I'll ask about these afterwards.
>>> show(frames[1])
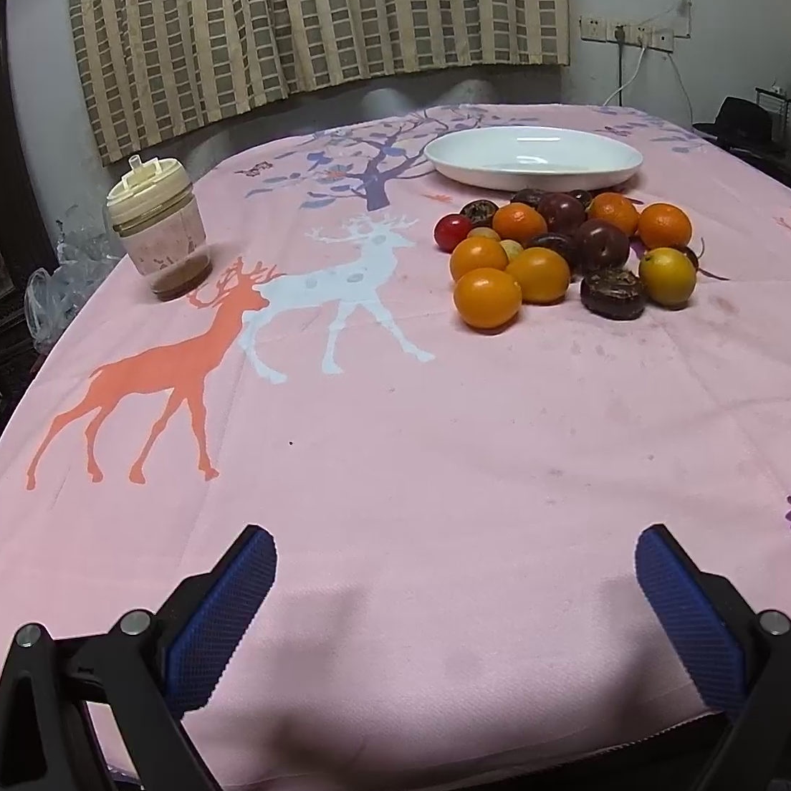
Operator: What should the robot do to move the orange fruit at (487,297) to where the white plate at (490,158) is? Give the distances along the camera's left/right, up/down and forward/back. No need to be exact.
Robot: 3 centimetres right / 26 centimetres up / 26 centimetres forward
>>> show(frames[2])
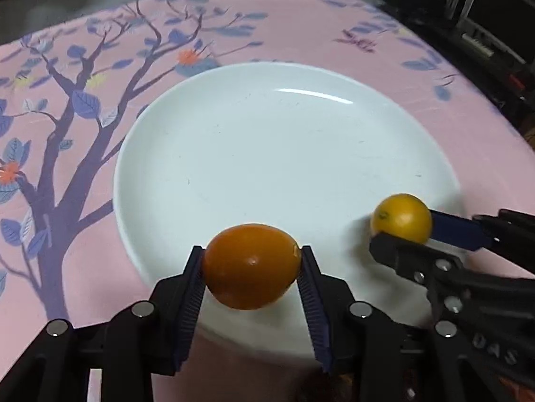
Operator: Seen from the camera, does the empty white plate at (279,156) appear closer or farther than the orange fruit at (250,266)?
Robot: Farther
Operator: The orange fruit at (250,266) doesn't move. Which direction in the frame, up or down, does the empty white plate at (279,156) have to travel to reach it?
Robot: Down
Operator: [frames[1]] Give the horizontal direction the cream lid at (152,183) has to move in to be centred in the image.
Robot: Right
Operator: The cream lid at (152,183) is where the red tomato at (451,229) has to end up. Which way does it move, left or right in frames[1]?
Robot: Left
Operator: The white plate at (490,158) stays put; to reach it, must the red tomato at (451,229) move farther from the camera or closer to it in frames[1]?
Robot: Farther
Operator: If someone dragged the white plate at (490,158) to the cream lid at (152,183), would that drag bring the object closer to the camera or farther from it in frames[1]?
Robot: Closer
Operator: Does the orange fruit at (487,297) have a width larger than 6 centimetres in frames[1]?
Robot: No
